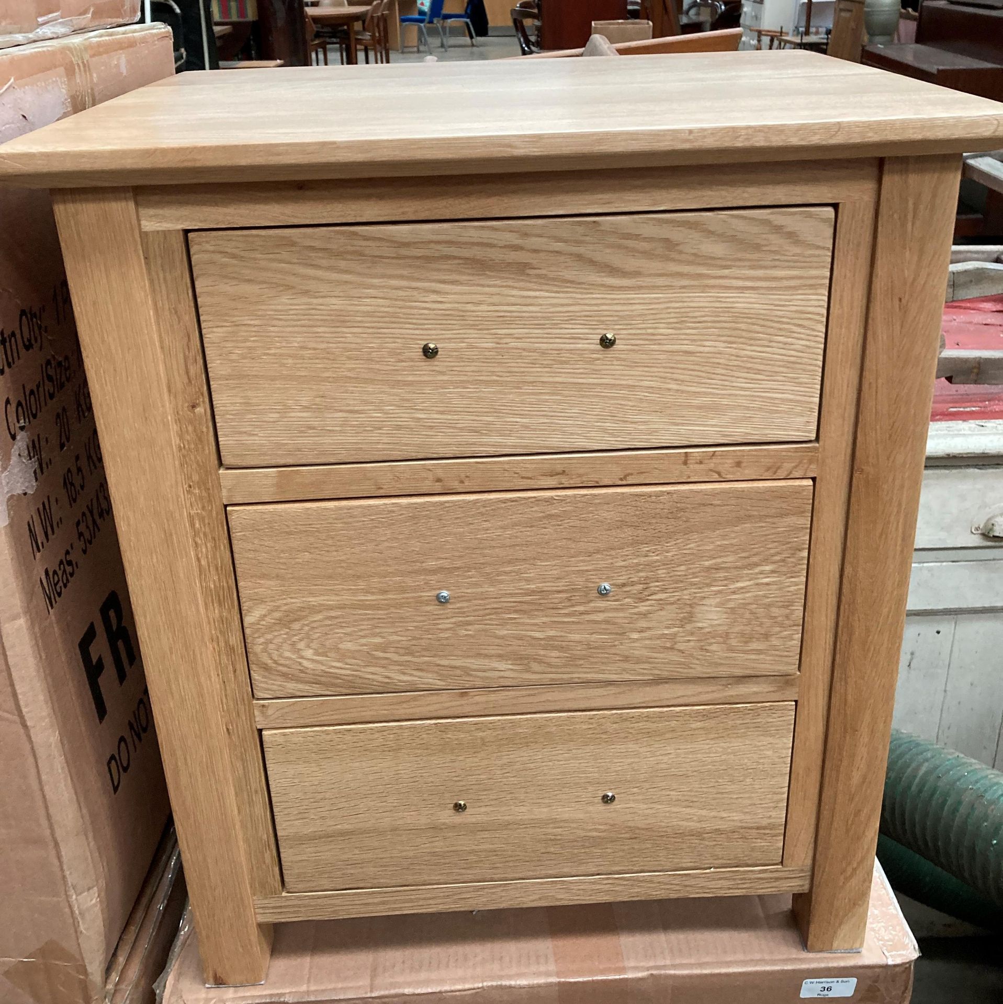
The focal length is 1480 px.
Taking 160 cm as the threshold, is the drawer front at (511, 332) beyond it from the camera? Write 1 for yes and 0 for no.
0

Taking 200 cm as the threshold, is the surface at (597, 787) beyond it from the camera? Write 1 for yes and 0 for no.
0

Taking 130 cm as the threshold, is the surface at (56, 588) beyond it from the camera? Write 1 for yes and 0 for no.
0

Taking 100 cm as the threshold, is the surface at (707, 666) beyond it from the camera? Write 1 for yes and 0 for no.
0

